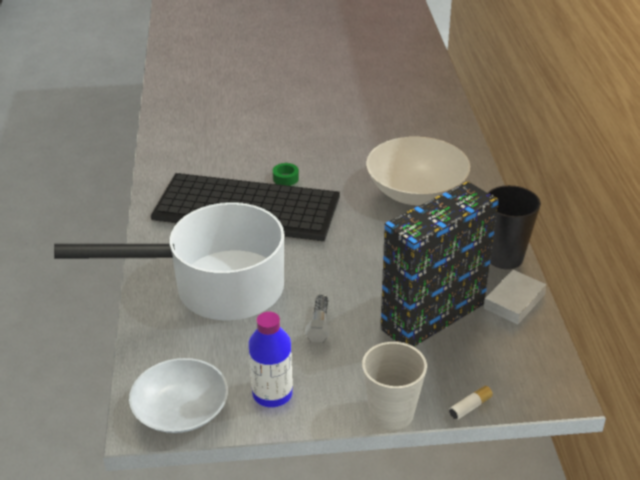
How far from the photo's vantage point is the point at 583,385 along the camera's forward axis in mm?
1324

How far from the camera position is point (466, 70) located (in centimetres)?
263.8

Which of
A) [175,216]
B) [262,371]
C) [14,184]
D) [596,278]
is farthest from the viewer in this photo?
[14,184]

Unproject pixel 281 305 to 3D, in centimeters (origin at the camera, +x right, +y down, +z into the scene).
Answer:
(-5.8, 9.9, 146.0)

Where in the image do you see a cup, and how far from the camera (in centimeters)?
(513, 227), 145.7 centimeters

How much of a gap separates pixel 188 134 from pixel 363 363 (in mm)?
778

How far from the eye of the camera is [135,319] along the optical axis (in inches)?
56.61

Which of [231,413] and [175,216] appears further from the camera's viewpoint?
[175,216]

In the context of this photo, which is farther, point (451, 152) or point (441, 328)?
point (451, 152)

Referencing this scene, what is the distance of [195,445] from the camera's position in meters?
1.25

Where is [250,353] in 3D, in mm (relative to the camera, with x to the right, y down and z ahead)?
(-91, 148, 1256)

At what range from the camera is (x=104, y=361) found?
7.440ft

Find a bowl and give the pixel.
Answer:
(178, 395)

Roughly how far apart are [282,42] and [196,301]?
35.57 inches

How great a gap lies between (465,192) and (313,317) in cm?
28.5

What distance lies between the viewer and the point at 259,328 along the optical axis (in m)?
1.23

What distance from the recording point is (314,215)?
161.6cm

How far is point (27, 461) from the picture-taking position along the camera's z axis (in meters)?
2.04

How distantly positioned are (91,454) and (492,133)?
4.004 ft
